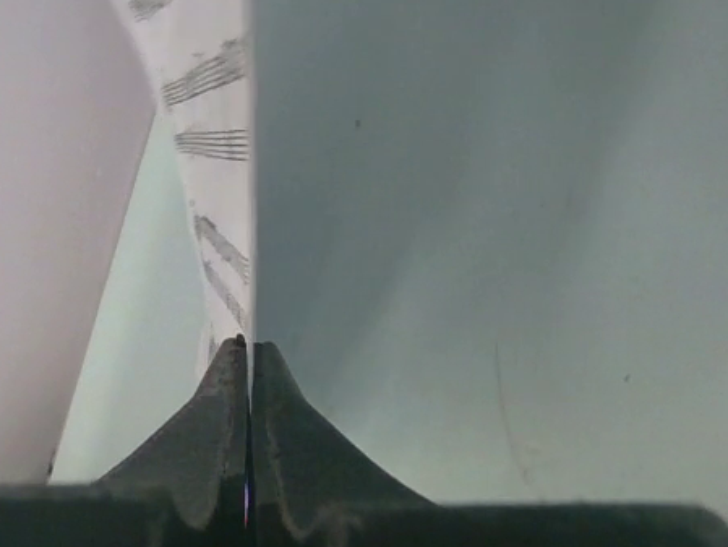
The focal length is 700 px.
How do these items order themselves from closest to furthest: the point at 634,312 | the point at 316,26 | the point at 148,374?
the point at 634,312
the point at 316,26
the point at 148,374

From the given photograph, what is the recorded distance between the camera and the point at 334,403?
0.238 m

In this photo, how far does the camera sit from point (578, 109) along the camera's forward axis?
0.183 m

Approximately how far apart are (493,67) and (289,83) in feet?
0.296

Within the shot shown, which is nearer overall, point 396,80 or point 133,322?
point 396,80

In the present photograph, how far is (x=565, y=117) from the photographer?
0.186 metres

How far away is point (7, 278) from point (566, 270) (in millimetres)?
367

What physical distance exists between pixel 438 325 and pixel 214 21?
0.105 m

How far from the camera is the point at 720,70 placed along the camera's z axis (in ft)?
0.529

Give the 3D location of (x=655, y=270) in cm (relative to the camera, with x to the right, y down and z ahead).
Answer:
(6.5, -0.1, 16.8)

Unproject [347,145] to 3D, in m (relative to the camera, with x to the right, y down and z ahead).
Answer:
(-0.006, -0.043, 0.239)

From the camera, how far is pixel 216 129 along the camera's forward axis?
16.8 centimetres

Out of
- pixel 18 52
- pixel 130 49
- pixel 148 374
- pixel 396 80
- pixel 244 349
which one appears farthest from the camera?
pixel 130 49

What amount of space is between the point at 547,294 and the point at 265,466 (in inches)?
4.69

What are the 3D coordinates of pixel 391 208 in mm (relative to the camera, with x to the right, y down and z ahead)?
(8, -20, 225)

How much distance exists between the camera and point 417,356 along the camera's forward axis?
21.4 centimetres

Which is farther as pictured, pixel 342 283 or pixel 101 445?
pixel 101 445

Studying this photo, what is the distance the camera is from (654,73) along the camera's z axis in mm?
171

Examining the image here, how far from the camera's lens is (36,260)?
1.408ft

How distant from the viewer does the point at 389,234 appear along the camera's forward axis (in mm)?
225

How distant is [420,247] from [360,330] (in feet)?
0.116

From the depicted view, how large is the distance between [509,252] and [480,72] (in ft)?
0.171

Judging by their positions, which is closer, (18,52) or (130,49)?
(18,52)
